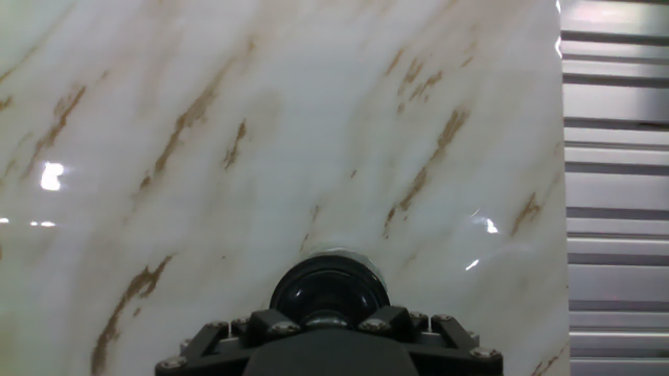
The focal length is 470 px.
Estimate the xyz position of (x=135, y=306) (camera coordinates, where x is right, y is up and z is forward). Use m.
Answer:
(-0.160, -0.098, 0.377)

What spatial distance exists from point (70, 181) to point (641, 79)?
47.6cm

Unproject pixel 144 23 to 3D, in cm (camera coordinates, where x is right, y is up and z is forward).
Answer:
(-15.4, 12.8, 37.8)

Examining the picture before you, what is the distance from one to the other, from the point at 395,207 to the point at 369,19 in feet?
0.511

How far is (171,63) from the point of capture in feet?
1.244

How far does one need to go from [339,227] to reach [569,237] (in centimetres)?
19.3

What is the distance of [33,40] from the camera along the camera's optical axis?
1.225ft

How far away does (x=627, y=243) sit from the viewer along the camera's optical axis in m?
0.401

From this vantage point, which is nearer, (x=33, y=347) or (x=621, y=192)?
(x=33, y=347)

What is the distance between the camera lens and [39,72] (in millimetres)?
374

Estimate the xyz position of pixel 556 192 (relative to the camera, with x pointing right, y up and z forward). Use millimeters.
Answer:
(183, -8, 396)

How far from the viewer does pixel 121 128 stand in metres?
0.377

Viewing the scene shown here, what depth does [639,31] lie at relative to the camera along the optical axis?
40.1cm

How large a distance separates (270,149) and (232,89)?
0.057m

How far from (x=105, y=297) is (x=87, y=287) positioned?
16 mm

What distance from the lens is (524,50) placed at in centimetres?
39.5

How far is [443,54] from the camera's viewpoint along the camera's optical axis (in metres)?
0.391

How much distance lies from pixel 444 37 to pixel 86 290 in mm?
353

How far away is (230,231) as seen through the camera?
0.381 meters

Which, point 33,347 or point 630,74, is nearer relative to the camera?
point 33,347
